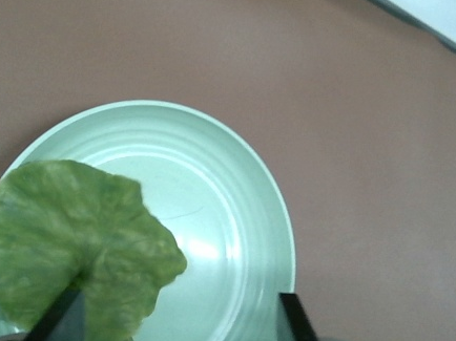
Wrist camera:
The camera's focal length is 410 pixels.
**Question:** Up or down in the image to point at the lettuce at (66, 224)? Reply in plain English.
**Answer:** Judging by the wrist camera, the tool tip reaches alignment with the lettuce by moving up.

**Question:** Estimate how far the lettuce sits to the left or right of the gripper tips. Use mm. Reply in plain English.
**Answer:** The arm's lateral step to align the jaws with the lettuce is 63 millimeters to the left.

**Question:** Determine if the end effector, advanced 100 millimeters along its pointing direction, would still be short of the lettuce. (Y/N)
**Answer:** N

